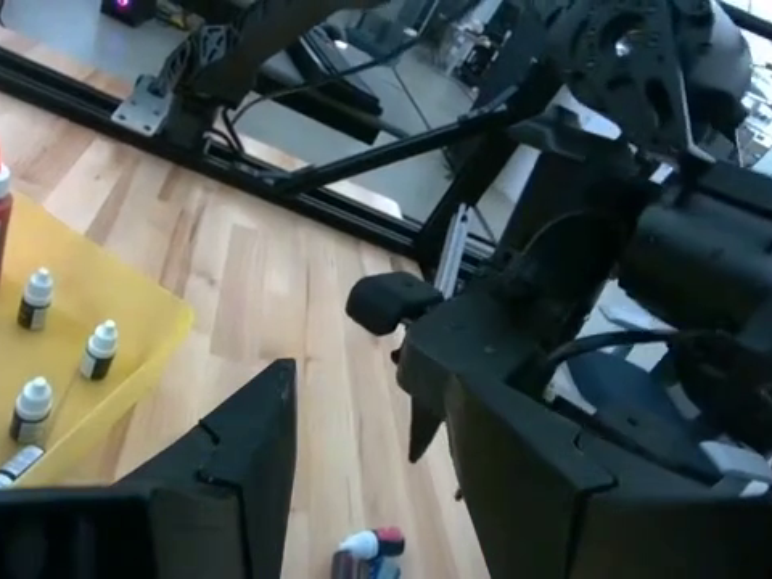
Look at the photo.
Please find the distance between the white-capped vial at (103, 343) and the gripper's fingertips. Roughly is fine. Tell me briefly. 28 centimeters in a straight line.
